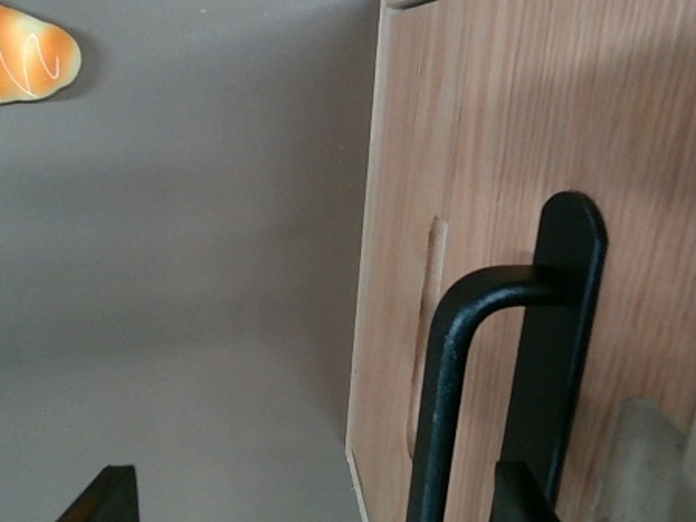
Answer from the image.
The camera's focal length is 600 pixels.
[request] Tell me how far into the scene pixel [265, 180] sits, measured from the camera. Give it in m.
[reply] 0.396 metres
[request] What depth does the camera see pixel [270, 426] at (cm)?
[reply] 45.5 centimetres
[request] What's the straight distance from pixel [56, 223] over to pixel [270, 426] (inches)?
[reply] 8.2 inches
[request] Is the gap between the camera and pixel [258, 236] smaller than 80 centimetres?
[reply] Yes
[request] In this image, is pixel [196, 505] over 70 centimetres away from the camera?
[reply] No
